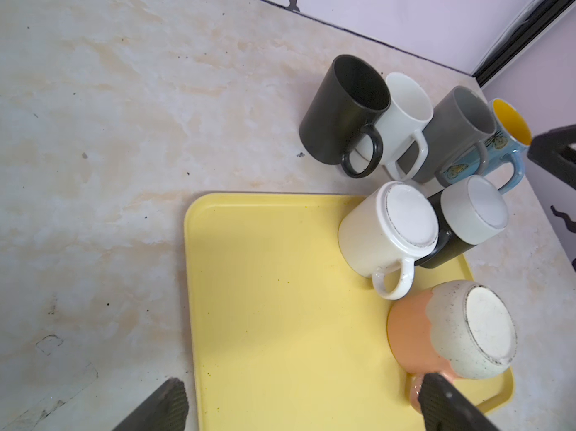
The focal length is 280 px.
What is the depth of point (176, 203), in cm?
28.0
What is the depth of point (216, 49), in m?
0.38
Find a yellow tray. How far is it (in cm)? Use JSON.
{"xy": [310, 421], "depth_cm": 25.2}
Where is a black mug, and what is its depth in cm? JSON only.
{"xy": [351, 100], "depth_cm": 30.4}
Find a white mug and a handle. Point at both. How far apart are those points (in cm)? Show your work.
White mug: at (390, 228), depth ≈ 27.3 cm
Handle: at (407, 263), depth ≈ 28.1 cm
Offset across the image ≈ 3.7 cm
Depth offset = 28.1 - 27.3 = 0.8 cm
Total distance = sqrt(offset across the image^2 + depth offset^2) = sqrt(3.7^2 + 0.8^2) = 3.8 cm
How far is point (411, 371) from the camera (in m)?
0.30
